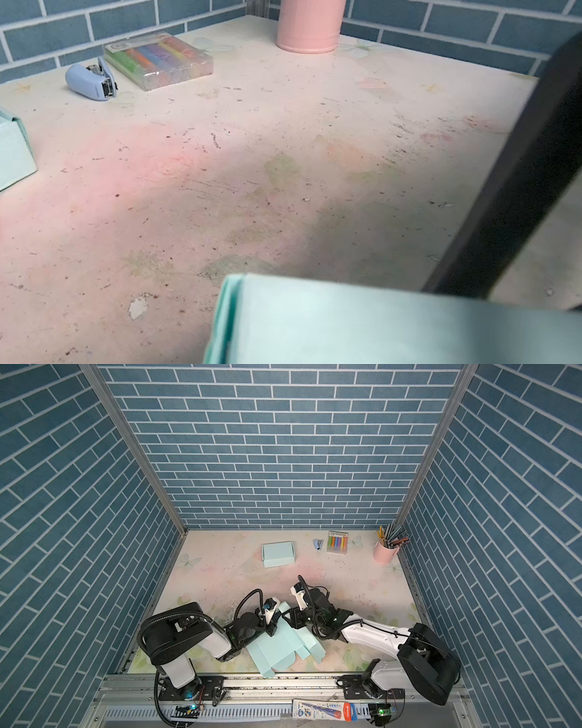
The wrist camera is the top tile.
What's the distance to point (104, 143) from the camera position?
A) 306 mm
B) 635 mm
A) 306 mm
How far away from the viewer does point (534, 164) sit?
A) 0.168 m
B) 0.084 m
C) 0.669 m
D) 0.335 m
B) 0.084 m
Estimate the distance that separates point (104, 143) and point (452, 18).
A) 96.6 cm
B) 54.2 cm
B) 54.2 cm
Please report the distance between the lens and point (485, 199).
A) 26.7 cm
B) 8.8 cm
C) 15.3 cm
B) 8.8 cm
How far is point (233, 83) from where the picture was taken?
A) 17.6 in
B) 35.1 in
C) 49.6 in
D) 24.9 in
A) 17.6 in
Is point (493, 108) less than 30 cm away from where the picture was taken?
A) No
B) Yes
A) No
